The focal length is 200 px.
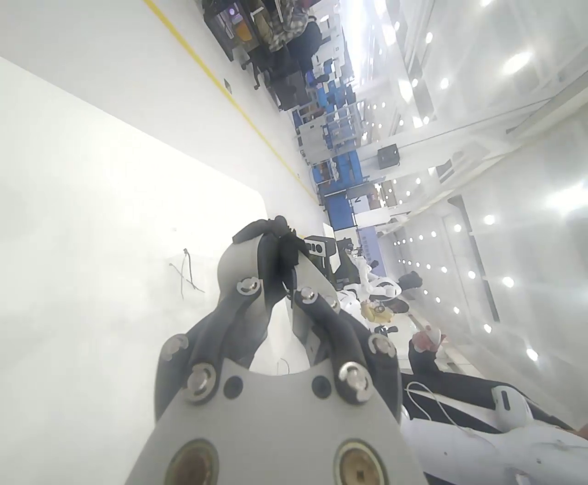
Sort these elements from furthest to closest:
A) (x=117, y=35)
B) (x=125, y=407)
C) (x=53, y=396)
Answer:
(x=117, y=35), (x=125, y=407), (x=53, y=396)

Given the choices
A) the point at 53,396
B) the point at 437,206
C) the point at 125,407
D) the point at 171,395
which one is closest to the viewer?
the point at 171,395

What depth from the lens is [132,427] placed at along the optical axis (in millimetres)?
260

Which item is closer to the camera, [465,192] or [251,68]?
[251,68]

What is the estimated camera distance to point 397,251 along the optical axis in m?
6.53

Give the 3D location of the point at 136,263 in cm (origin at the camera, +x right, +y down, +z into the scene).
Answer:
(-22.5, 3.5, 31.4)

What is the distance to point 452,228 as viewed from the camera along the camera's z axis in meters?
5.49

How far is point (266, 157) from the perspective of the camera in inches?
119.46

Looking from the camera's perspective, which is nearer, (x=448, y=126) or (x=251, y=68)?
(x=251, y=68)

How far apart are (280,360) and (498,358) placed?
6564mm

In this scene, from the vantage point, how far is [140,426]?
0.878 feet

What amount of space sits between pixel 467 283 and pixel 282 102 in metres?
6.26

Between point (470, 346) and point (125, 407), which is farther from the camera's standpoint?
point (470, 346)

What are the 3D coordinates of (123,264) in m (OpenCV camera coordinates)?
(-0.231, 0.034, 0.297)

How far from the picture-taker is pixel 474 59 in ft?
12.42

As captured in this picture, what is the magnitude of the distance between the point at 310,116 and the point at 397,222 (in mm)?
4016

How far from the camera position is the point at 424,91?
4.93 m

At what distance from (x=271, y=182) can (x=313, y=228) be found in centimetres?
196.4

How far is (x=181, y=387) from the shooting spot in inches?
2.46

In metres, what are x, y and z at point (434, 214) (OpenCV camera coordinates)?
(4.417, -0.782, 5.971)

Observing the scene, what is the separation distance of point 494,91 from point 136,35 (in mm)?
5485

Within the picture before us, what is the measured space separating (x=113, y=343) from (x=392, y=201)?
7.30 m

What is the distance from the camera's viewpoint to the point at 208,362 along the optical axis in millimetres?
64
